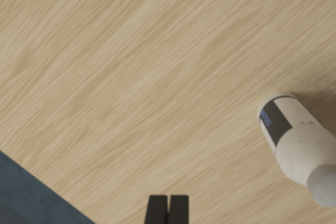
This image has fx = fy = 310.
What's the approach-axis offset to the bottle from the fingertips?
4.2 inches.
For alignment with the bottle, would you move the gripper left or right?
Right.
